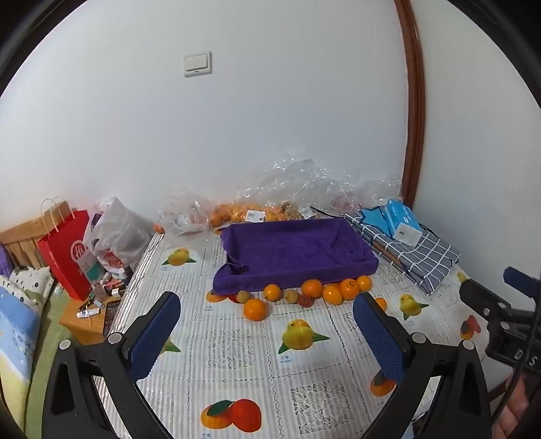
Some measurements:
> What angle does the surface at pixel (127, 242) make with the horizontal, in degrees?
85 deg.
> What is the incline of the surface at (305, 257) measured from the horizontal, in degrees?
2 deg.
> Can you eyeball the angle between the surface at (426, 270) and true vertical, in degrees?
79 deg.
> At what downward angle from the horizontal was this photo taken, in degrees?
28 deg.
